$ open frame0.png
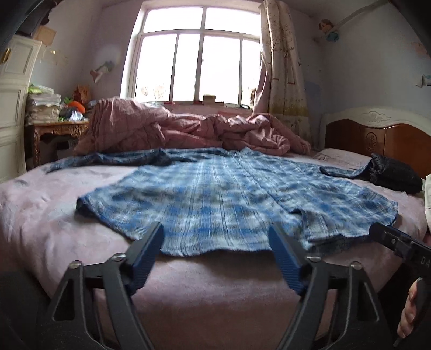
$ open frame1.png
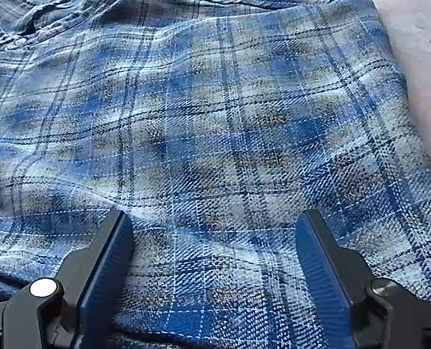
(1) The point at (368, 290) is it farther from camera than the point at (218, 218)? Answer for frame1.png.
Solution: no
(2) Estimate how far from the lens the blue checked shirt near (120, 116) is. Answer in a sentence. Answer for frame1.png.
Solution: The blue checked shirt near (120, 116) is at a depth of 17.2 centimetres.
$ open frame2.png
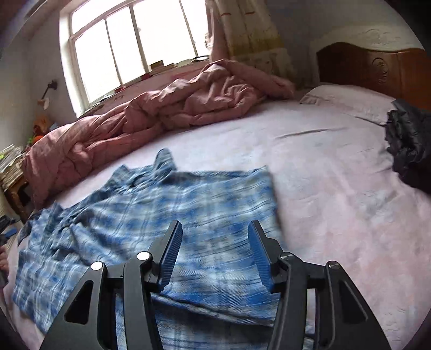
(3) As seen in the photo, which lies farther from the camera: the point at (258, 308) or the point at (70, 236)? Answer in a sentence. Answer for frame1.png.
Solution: Between the point at (258, 308) and the point at (70, 236), the object deeper in the scene is the point at (70, 236).
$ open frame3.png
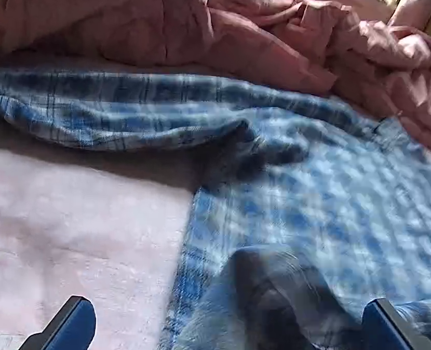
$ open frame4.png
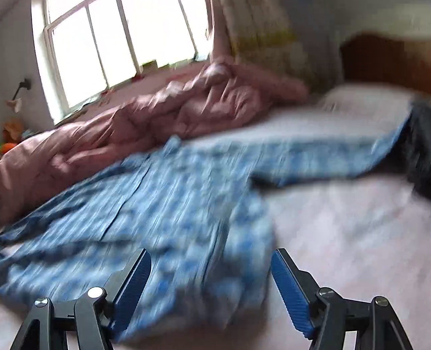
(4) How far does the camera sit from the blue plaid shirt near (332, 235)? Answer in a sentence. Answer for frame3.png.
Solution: The depth at the blue plaid shirt near (332, 235) is 25.7 centimetres.
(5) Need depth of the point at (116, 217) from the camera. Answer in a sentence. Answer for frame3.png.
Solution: The distance from the camera to the point at (116, 217) is 19.7 centimetres.
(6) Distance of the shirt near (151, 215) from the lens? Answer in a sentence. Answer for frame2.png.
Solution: From where the picture was taken, the shirt near (151, 215) is about 25.0 centimetres away.
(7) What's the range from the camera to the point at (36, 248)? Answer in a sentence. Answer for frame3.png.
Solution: By my estimate, the point at (36, 248) is 15.6 centimetres from the camera.
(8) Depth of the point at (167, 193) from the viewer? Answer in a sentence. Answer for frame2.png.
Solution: The point at (167, 193) appears at a camera distance of 28.6 centimetres.
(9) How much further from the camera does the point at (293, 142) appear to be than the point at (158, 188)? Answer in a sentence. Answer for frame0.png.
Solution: Depth-wise, the point at (293, 142) exceeds the point at (158, 188) by 89.1 centimetres.
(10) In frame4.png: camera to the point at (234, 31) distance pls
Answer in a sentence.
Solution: Seen from the camera, the point at (234, 31) lies at a depth of 97.3 centimetres.
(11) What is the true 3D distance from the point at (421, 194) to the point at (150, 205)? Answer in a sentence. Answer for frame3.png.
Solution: The Euclidean distance from the point at (421, 194) to the point at (150, 205) measures 41.2 centimetres.
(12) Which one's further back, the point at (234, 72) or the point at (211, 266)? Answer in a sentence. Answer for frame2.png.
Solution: Of the point at (234, 72) and the point at (211, 266), the camera is farther from the point at (234, 72).
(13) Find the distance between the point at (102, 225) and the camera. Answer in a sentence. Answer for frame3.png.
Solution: The distance between the lens and the point at (102, 225) is 18.8 centimetres.
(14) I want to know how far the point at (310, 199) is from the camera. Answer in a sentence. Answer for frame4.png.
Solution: From where the picture was taken, the point at (310, 199) is about 26.1 centimetres away.
